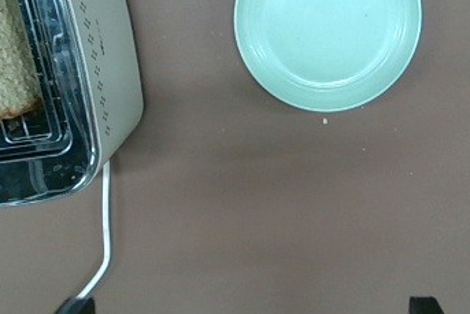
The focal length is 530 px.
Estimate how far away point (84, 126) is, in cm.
42.5
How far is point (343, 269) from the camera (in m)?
0.668
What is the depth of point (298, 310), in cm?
68.1
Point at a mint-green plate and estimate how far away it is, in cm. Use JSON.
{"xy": [328, 4], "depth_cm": 57.4}
